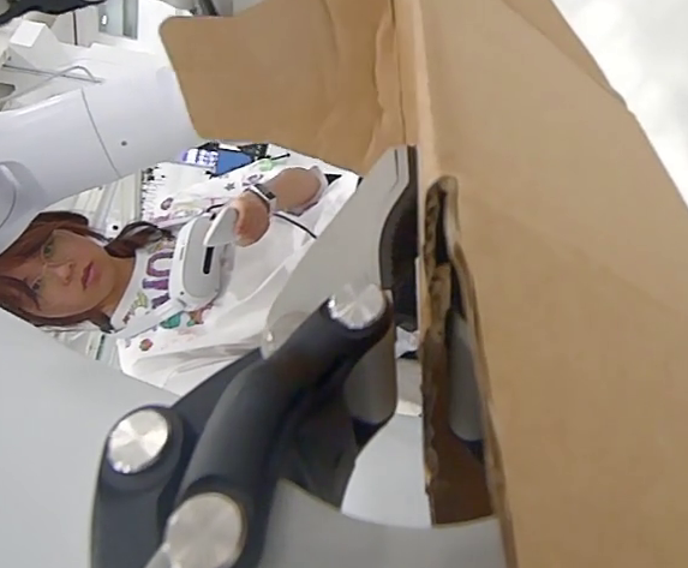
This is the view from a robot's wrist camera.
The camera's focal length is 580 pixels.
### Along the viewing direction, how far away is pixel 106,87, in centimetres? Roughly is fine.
52 centimetres

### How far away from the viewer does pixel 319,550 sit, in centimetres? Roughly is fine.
7 centimetres

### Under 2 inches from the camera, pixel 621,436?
no

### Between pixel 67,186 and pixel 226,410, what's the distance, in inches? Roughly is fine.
21 inches

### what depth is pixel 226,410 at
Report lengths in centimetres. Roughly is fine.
8 centimetres

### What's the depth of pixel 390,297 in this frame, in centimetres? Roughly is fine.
9 centimetres

